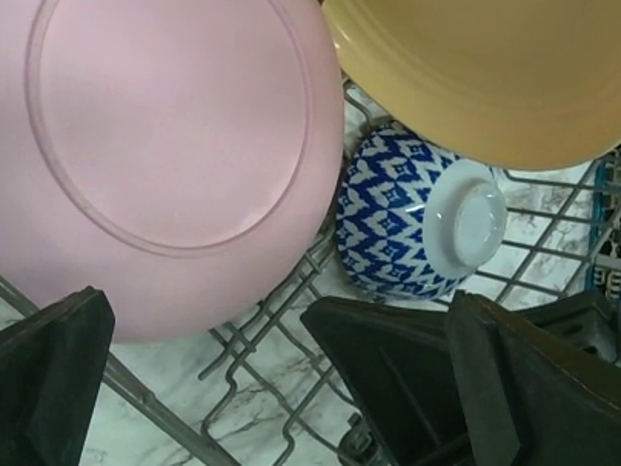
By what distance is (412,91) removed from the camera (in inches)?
12.29

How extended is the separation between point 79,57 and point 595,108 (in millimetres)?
187

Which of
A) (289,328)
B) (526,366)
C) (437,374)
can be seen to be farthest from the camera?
(289,328)

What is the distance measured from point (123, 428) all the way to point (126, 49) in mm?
191

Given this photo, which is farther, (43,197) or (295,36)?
(295,36)

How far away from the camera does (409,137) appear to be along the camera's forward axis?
338 millimetres

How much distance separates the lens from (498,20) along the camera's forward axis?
246 millimetres

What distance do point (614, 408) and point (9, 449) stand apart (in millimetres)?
95

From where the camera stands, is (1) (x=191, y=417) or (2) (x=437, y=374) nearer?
(2) (x=437, y=374)

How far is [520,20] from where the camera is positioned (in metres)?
0.24

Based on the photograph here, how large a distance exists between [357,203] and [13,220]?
0.611ft

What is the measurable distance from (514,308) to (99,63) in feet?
1.29

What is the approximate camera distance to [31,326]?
114 mm

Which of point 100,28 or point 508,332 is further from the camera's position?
point 100,28

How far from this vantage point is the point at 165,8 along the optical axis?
8.74 inches

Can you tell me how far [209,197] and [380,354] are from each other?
0.10 m

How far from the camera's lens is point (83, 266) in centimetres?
21.1

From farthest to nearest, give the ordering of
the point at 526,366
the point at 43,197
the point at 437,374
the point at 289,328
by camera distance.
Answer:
the point at 289,328 > the point at 437,374 > the point at 43,197 > the point at 526,366

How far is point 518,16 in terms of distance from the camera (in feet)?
0.78

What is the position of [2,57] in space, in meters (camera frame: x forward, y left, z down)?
(0.188, 0.097, -0.055)

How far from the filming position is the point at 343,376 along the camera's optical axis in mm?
265

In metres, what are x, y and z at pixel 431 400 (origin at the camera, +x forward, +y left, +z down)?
(0.246, -0.049, 0.068)

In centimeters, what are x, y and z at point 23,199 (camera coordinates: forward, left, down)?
(19.6, 9.4, -1.1)
